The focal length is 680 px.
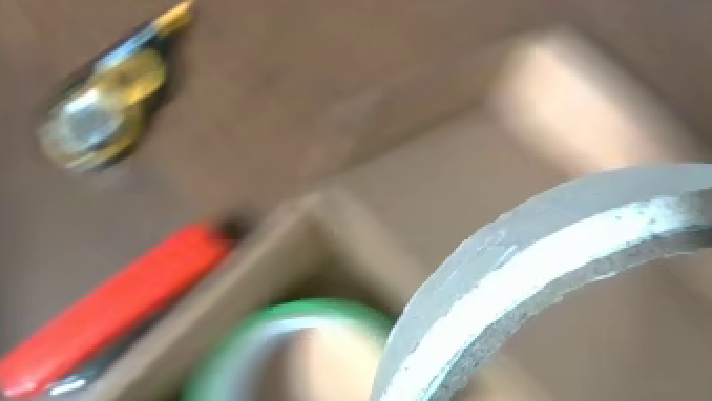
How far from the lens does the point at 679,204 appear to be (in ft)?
0.228

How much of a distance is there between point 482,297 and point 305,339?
24.8 cm

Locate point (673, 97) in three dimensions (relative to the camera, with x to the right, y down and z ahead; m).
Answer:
(0.156, -0.050, 0.326)

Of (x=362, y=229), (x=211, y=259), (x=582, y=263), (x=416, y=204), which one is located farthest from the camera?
(x=211, y=259)

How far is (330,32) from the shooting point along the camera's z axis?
1.154ft

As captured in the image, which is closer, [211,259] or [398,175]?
[398,175]

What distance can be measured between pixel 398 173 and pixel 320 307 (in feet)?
0.200

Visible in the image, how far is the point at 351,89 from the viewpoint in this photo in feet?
1.126

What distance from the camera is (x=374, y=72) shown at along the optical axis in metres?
0.344

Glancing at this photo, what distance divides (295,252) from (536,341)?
9.2cm

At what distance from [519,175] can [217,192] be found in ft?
0.480

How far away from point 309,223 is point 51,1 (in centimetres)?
22.6

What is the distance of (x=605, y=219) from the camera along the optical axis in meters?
0.072

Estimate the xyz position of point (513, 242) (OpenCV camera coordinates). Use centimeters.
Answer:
(1.9, 0.5, 8.2)

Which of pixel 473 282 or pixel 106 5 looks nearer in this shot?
pixel 473 282

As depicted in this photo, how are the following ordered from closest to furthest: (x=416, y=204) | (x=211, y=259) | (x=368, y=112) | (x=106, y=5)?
(x=416, y=204)
(x=211, y=259)
(x=368, y=112)
(x=106, y=5)

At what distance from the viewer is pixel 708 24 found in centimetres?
33.3

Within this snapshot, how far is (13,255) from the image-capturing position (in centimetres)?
34.0

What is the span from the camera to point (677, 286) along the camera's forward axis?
0.935 feet

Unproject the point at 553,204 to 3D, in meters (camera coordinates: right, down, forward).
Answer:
(0.026, 0.001, 0.089)

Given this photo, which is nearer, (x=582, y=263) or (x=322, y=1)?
(x=582, y=263)

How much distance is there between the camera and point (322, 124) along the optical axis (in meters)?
0.340
